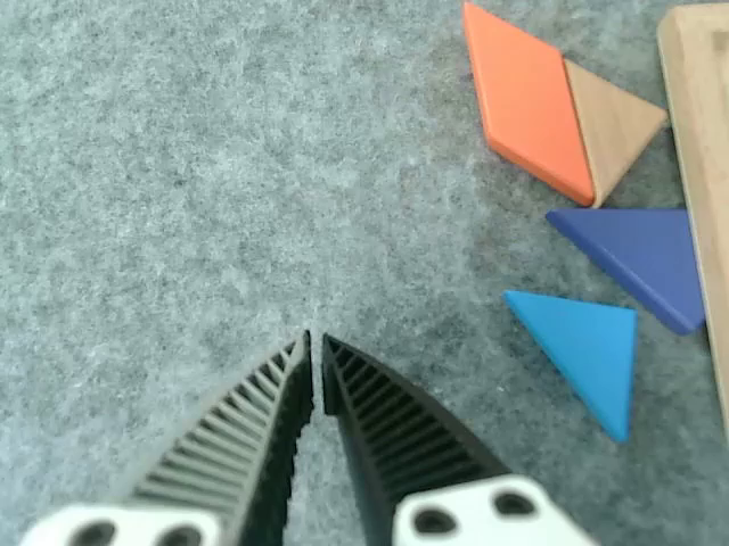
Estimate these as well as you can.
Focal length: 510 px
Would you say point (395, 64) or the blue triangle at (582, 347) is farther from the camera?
Point (395, 64) is the more distant one.
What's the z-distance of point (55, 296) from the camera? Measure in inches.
The camera is 6.6 in from point (55, 296).
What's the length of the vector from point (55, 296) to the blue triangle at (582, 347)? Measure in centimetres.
Around 15.9 cm.
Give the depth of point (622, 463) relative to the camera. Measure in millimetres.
Looks like 130 mm.
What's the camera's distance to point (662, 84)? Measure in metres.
Approximately 0.151 m.
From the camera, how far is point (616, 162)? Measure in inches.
Roughly 5.5 in.
